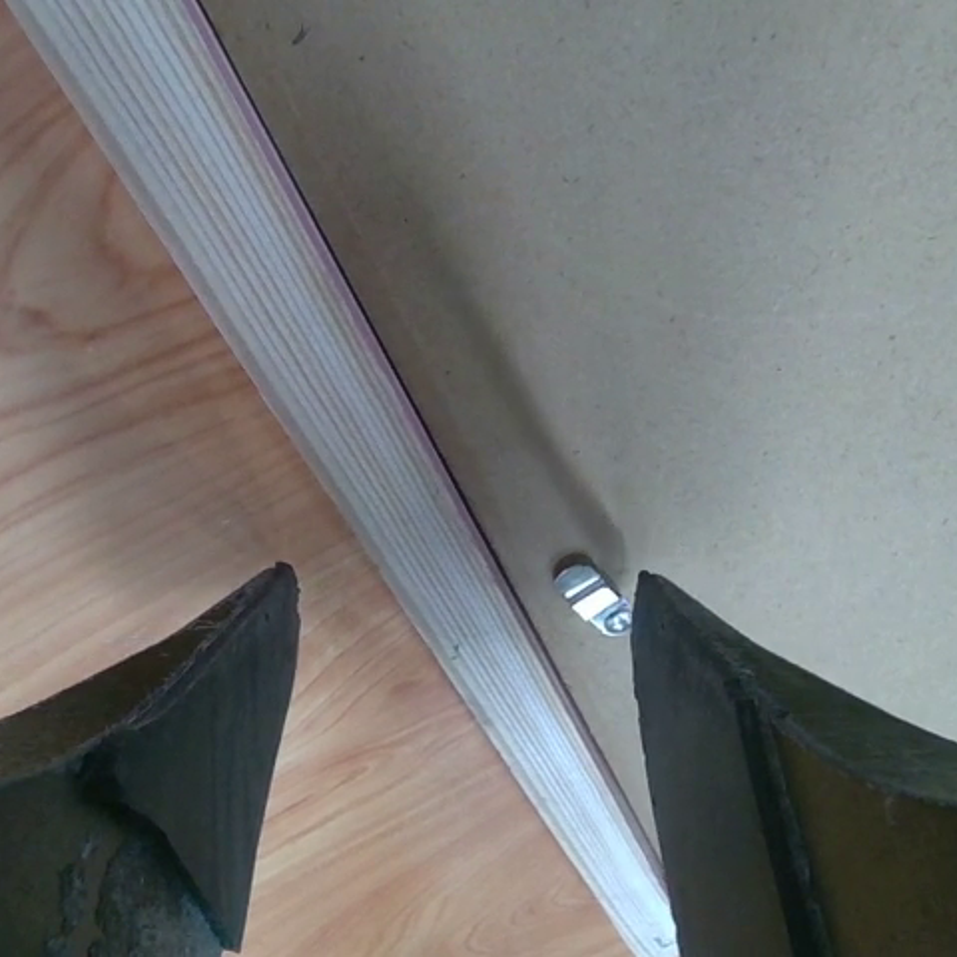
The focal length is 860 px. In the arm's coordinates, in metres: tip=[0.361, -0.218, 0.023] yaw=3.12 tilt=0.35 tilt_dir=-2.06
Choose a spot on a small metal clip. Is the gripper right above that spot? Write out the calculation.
Small metal clip: pixel (587, 587)
Where the gripper would land: (454, 556)
Gap right in the picture: about 0.026 m
Gap up in the picture: about -0.012 m
Picture right, in the arm's axes = (cos(yaw), sin(yaw)) = (cos(3.12), sin(3.12)) = (-1.000, 0.022)
Picture up, in the arm's axes = (-sin(yaw), cos(yaw)) = (-0.022, -1.000)
Move = gap right * picture right + gap up * picture up = 0.026 * (-1.000, 0.022) + (-0.012) * (-0.022, -1.000) = (-0.026, 0.013) m
Goal = tip + move = (0.361, -0.218) + (-0.026, 0.013) = (0.335, -0.205) m
Length of the move = sqrt((-0.026)^2 + 0.013^2) = 0.029 m
Lined up (within 0.02 m)? 0.029 >= 0.02, so no
